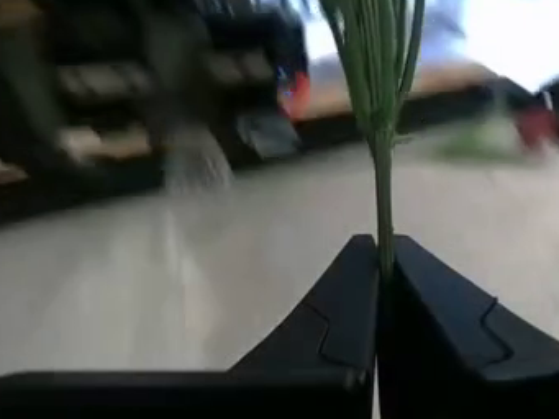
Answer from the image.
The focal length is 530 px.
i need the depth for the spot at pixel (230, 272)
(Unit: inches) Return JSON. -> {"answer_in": 18.6}
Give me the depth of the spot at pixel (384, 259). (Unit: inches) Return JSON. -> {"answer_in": 3.6}
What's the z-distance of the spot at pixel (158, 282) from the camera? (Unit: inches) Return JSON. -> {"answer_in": 18.7}
